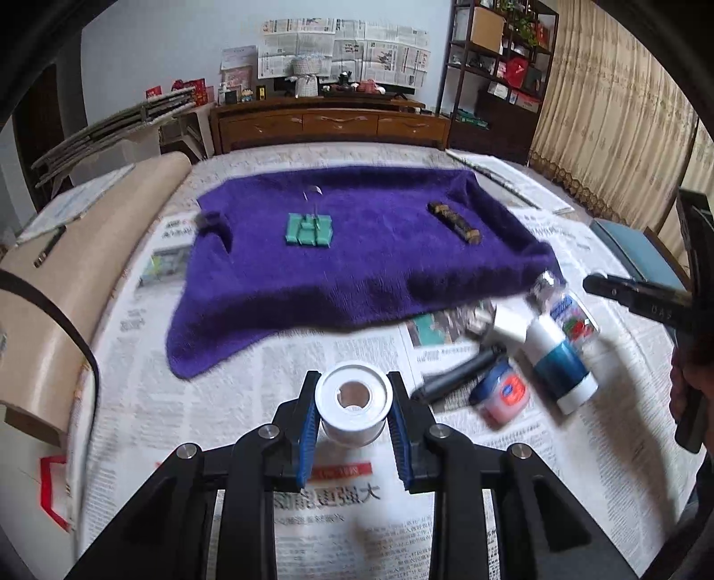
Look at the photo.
[request] For point x=436, y=364 and point x=143, y=147, whose distance to the camera is larger?
[reply] Point x=143, y=147
[request] Let me know the depth of point x=392, y=352. [centimeters]
[reply] 18.6 cm
[request] the depth at point x=367, y=449 in centimeters?
[reply] 14.3 cm
[request] Could you estimate how far point x=309, y=234 is from the camera in centimeters?
[reply] 24.8 cm
